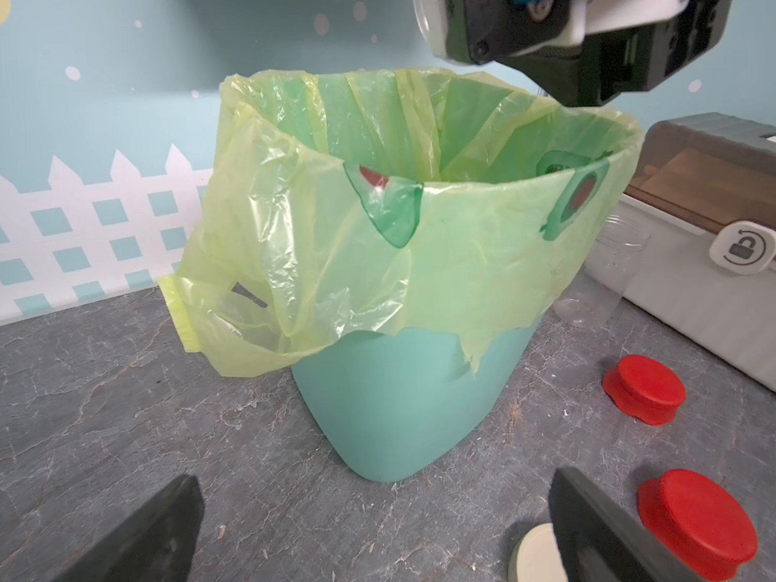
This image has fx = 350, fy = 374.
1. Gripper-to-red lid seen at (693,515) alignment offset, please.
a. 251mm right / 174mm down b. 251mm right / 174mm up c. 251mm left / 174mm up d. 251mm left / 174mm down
a. 251mm right / 174mm down
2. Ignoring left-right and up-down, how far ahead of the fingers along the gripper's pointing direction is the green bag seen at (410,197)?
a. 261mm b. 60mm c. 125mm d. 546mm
b. 60mm
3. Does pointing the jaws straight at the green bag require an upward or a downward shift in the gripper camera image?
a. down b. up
b. up
